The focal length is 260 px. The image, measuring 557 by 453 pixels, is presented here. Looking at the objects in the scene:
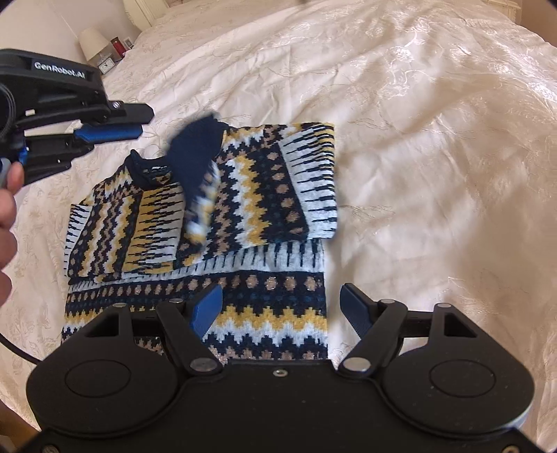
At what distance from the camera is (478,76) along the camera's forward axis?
0.240 metres

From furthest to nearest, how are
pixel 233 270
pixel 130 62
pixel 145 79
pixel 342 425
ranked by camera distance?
pixel 130 62 → pixel 145 79 → pixel 233 270 → pixel 342 425

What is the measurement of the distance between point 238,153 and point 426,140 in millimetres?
218

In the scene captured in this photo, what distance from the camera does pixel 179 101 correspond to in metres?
0.431

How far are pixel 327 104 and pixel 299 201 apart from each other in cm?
15.2

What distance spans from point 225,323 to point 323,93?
0.305 m

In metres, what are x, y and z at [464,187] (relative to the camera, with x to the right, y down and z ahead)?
(0.169, -0.038, 0.193)

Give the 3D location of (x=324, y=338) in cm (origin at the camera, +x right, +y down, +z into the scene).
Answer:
(3.3, 8.6, 18.7)

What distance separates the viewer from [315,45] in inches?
15.62

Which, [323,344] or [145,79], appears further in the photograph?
[145,79]

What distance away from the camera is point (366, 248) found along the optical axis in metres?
0.217

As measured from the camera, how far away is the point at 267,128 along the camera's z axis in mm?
315

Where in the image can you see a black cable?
[13, 348]

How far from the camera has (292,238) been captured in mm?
225

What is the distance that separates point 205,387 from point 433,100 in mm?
362

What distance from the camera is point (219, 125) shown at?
1.081 ft

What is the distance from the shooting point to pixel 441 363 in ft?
0.164

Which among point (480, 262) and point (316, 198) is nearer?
point (480, 262)
